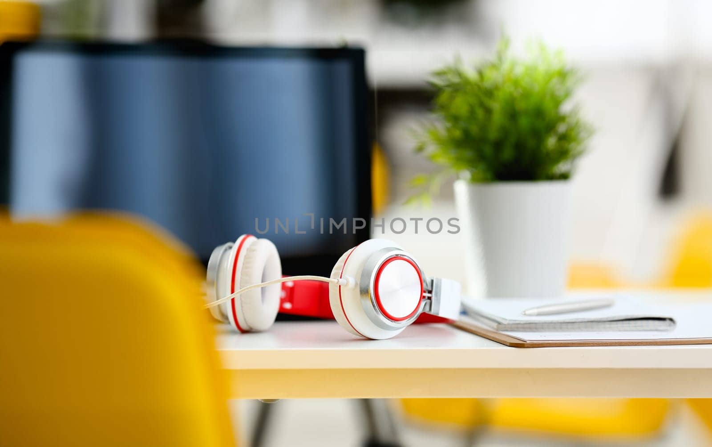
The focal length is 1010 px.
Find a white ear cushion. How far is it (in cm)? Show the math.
Location: (352, 295)
Edges: (357, 245), (357, 335)
Size in the image = 335 - 245 = 90 px
Physical size: about 6.8 cm
Depth = focal length * physical size / size in the image = 1010 * 6.8 / 90 = 76.3 cm
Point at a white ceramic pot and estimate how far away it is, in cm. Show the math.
Location: (515, 237)
Edges: (498, 183), (533, 295)
Size in the image = sqrt((533 - 498)^2 + (295 - 183)^2) = 117 px
Physical size: about 11.1 cm
Depth = focal length * physical size / size in the image = 1010 * 11.1 / 117 = 95.8 cm
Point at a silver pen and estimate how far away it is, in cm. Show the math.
Location: (569, 306)
Edges: (522, 312), (614, 301)
Size in the image = sqrt((614 - 522)^2 + (312 - 301)^2) = 93 px
Physical size: about 7.6 cm
Depth = focal length * physical size / size in the image = 1010 * 7.6 / 93 = 82.5 cm
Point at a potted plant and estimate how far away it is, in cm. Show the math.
Location: (510, 164)
Edges: (499, 44), (520, 296)
Size in the image = sqrt((520 - 499)^2 + (296 - 44)^2) = 253 px
Physical size: about 24.0 cm
Depth = focal length * physical size / size in the image = 1010 * 24.0 / 253 = 95.8 cm
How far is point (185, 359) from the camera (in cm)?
52.5
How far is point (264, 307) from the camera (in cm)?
82.6
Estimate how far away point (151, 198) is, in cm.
96.7
